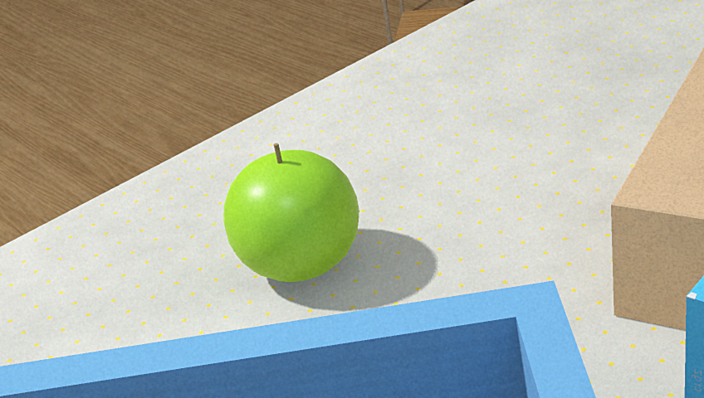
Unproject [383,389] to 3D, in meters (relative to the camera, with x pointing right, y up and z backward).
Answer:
(0.007, -0.043, -0.246)

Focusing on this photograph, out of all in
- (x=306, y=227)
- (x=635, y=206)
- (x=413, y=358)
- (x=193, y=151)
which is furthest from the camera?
(x=193, y=151)

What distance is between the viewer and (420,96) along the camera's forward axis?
69.7 centimetres

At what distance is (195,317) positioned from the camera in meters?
0.536

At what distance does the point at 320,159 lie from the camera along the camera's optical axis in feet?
1.750

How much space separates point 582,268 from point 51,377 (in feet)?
1.089

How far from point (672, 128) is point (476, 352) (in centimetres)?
29.3

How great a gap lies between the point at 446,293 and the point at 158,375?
29.7 cm

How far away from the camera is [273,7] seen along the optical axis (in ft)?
8.267

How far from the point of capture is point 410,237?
0.567 m

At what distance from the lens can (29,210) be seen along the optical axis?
1.898m

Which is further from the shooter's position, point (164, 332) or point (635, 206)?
point (164, 332)

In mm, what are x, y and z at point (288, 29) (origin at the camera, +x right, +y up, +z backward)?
(-140, 374, -2396)

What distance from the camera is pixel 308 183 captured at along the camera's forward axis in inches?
20.32

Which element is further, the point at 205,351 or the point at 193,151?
the point at 193,151

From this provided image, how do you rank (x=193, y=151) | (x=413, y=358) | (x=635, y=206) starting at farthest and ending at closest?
(x=193, y=151), (x=635, y=206), (x=413, y=358)

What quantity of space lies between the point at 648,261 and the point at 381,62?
12.87 inches

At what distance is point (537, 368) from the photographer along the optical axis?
8.74 inches

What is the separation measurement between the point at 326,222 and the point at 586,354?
0.441 ft

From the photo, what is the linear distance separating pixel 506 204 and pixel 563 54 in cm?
17.9

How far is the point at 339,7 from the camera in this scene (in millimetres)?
2455

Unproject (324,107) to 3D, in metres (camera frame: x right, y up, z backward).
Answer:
(-0.018, 0.060, -0.705)
